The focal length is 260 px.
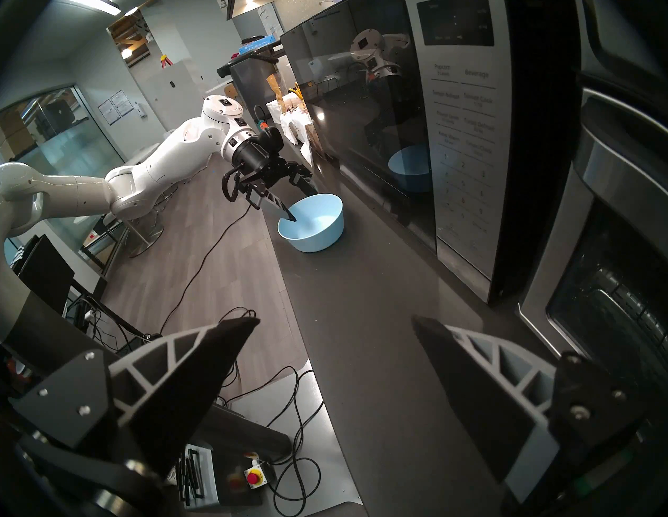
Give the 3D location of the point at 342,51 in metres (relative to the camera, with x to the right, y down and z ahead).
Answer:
(0.010, -0.240, 0.267)

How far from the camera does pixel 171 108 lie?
3.906m

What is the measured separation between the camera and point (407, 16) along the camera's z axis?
0.151m

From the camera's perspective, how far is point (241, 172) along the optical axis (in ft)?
1.503

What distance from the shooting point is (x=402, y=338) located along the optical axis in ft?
0.936

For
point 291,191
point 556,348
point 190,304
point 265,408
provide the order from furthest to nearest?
point 190,304 > point 265,408 > point 291,191 > point 556,348

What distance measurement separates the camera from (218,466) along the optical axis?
748mm

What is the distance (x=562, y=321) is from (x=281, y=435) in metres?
1.020

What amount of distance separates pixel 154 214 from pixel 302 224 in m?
3.948

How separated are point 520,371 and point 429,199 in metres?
0.232

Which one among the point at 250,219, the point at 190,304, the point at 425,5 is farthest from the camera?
the point at 250,219

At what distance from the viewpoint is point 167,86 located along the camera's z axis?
3695 millimetres

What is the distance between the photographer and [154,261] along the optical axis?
8.212ft

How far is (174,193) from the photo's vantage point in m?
3.822

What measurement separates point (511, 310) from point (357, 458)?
0.217 metres

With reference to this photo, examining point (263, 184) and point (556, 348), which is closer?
point (556, 348)

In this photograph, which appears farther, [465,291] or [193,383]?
[465,291]

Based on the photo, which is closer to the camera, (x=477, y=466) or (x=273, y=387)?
(x=477, y=466)

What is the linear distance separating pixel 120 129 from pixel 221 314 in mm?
4377

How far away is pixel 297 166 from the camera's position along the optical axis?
1.644 feet

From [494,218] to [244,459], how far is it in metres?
1.114

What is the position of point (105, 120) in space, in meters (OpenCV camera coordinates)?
(-3.869, -2.317, 3.469)

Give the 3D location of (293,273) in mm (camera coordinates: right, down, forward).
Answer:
(-65, 24, 418)
